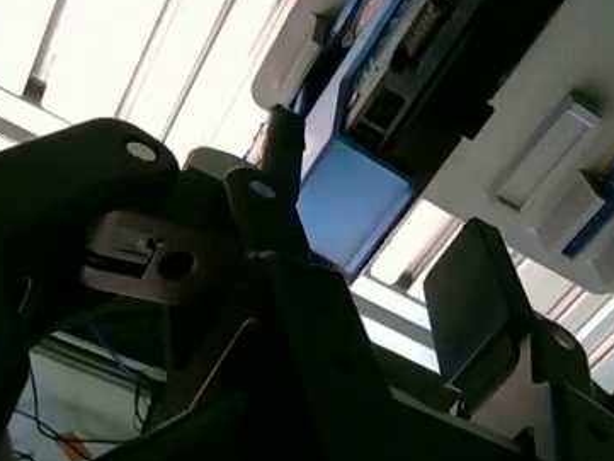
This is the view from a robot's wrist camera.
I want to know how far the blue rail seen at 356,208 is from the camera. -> 14.9 cm
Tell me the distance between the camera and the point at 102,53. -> 29.7 cm
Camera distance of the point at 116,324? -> 124.9 cm
